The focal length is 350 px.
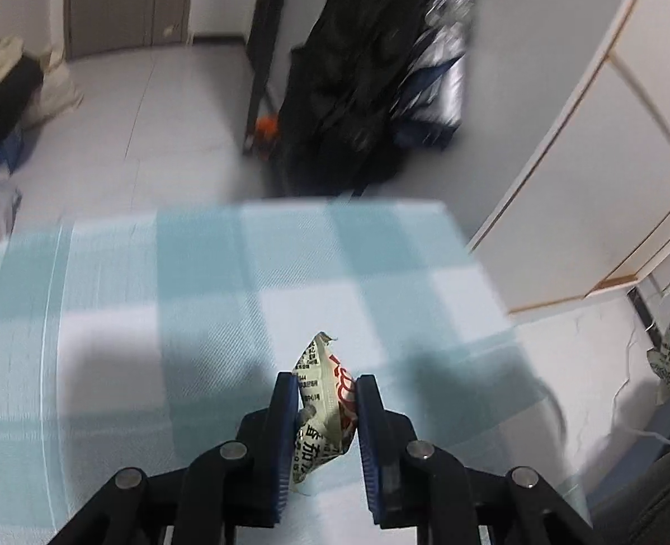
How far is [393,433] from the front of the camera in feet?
0.28

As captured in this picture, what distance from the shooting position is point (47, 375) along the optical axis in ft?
0.50

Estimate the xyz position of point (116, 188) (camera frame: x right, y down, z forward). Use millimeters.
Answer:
(-599, -246, 793)

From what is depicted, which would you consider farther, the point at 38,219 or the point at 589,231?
the point at 38,219

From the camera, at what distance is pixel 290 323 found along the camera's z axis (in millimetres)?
226

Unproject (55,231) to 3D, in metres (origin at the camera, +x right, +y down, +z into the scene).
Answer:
(-0.226, -0.039, 0.210)

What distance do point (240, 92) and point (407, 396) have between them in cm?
145.3

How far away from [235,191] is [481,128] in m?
0.69

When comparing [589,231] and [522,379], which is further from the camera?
[589,231]

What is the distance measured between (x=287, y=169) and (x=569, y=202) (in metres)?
0.43

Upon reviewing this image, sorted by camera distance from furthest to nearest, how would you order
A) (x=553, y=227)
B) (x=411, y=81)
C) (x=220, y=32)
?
1. (x=220, y=32)
2. (x=553, y=227)
3. (x=411, y=81)

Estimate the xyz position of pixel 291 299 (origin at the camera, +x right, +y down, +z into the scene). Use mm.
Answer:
(-30, 18, 238)

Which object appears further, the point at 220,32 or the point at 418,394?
the point at 220,32

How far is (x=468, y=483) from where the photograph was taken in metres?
0.06

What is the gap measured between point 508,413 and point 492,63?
1.198 ft

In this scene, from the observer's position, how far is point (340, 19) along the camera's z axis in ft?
1.05

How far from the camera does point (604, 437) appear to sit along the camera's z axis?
0.71m

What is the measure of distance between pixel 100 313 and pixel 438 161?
0.42m

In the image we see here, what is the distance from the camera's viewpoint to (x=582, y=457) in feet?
2.14

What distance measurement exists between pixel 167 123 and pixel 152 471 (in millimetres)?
1207

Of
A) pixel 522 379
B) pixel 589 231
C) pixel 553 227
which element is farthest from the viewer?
pixel 589 231

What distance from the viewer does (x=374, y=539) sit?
153mm

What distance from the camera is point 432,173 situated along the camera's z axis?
1.458 ft
